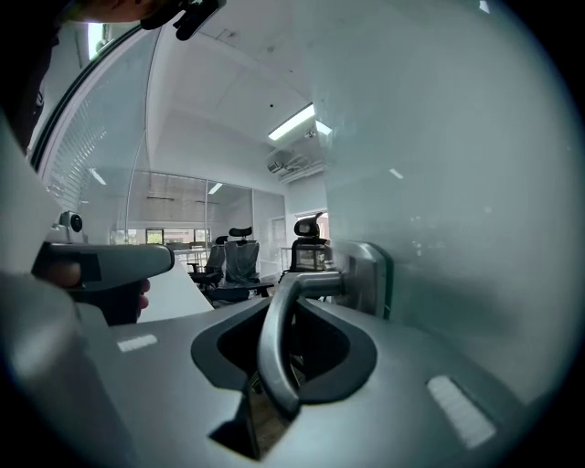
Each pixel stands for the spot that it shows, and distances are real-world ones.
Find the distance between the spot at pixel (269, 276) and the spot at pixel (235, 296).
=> 2.76 m.
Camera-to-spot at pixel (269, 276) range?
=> 4.02 m.
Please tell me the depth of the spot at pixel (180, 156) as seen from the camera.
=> 2.40 m.
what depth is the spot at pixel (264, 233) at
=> 3.95 m.
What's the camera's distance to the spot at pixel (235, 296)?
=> 1.34 m.
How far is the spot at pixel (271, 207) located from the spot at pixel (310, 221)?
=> 3.25 m.
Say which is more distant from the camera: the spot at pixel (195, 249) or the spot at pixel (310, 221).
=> The spot at pixel (195, 249).
